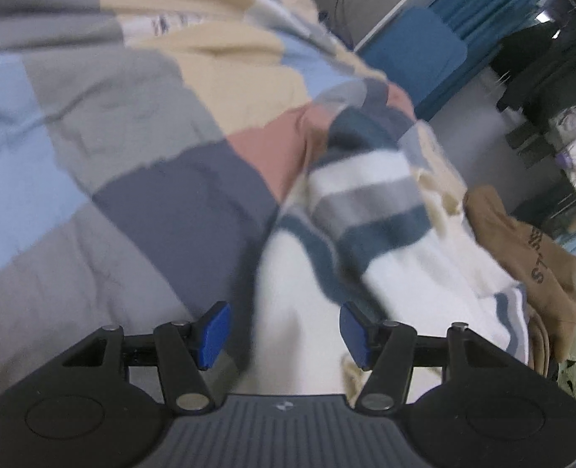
Locate a patchwork quilt and estimate the distance from the camera (metres).
=> (76,140), 0.201 m
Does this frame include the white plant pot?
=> No.
